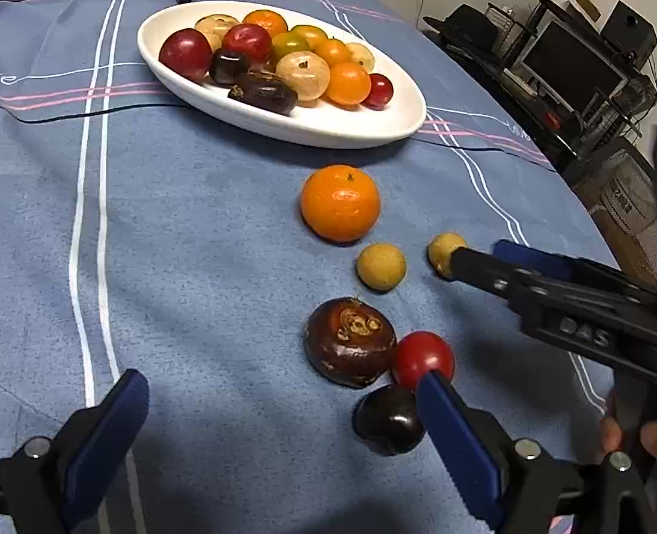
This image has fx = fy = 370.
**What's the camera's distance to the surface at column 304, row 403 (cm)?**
Roughly 14.8 cm.

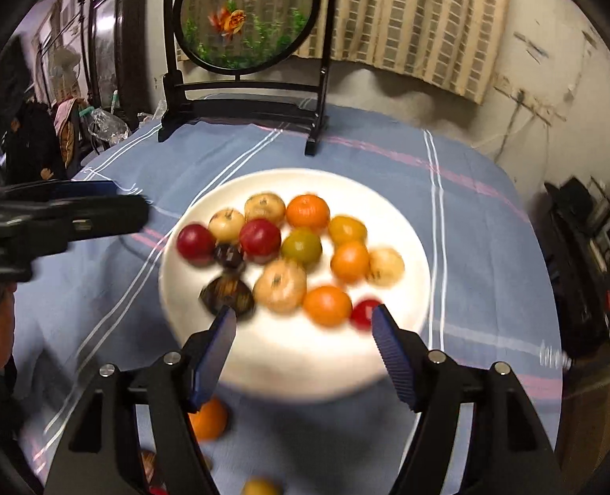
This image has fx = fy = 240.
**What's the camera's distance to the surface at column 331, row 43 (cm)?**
Roughly 29.2 cm.

